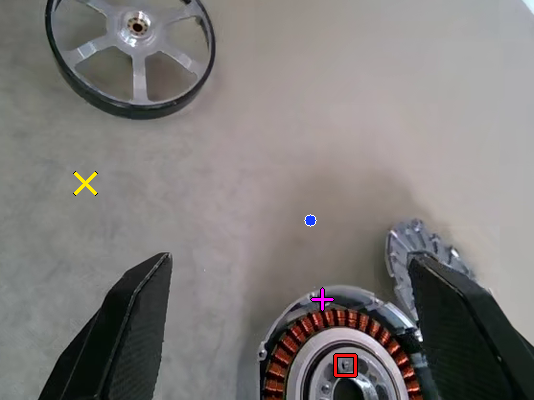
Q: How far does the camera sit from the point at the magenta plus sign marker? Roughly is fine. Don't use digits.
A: Seventeen centimetres
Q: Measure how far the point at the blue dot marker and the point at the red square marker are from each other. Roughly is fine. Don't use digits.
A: Eight centimetres
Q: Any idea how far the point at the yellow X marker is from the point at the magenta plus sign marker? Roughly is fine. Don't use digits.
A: Twelve centimetres
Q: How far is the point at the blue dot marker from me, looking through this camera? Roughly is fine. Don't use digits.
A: Twenty-one centimetres
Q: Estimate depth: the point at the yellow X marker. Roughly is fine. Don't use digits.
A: Seventeen centimetres
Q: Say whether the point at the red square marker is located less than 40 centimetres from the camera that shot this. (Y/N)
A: Y
